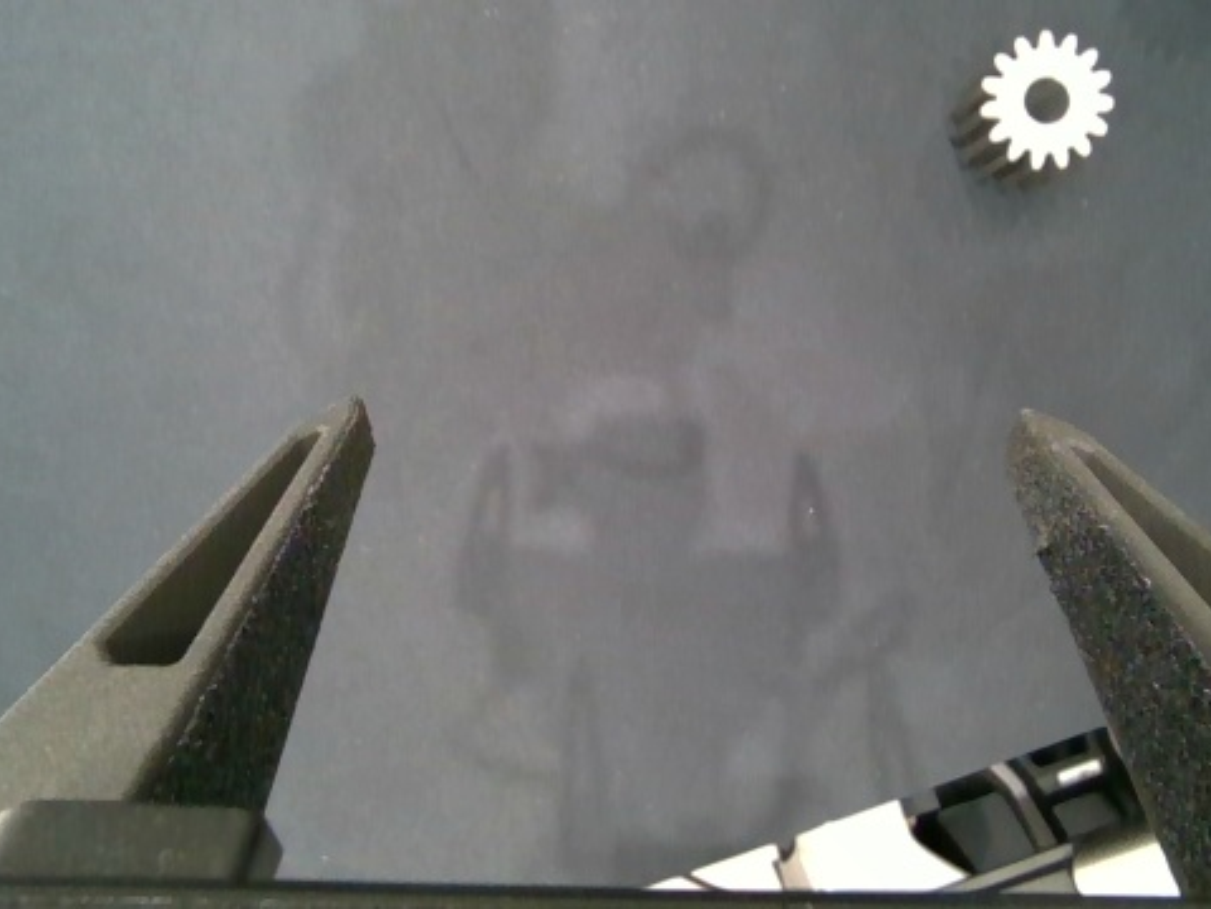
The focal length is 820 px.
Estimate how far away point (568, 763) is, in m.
0.298
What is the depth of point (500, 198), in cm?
28.4
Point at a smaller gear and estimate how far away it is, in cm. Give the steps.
Location: (1028, 122)
Endpoints: (991, 77), (1089, 152)
Size in the image = √((1089 - 991)² + (152 - 77)²) = 123 px
True size ≈ 4.0 cm
Depth = focal length × true size / size in the image = 820 × 4.0 / 123 = 26.7 cm
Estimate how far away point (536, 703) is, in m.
0.296
